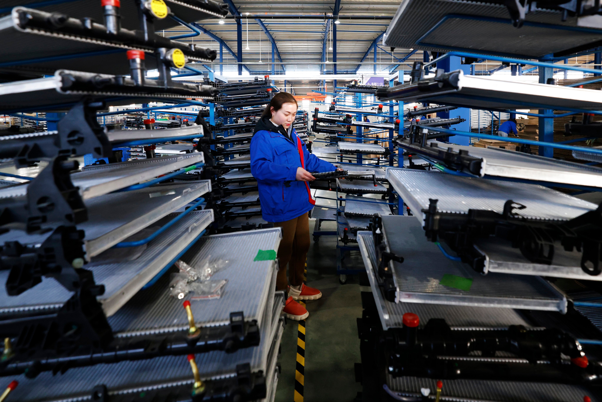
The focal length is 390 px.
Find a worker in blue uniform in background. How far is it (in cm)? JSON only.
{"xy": [287, 193], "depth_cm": 245.9}
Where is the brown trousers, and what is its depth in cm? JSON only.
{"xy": [292, 250], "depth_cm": 275.0}
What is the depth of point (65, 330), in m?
1.00
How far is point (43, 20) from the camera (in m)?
0.92
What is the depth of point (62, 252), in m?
0.94
